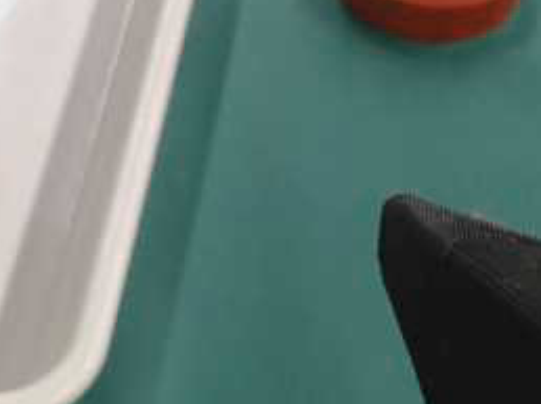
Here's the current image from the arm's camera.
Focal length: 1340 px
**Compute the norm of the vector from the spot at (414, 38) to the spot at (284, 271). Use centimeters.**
11.8

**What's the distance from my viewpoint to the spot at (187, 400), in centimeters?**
40.8

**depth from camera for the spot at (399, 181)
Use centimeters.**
46.7

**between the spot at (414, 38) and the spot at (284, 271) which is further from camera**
spot at (414, 38)

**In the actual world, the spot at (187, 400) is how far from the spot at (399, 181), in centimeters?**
11.4

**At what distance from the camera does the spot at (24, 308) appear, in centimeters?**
42.2

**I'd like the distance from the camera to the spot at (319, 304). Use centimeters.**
43.3

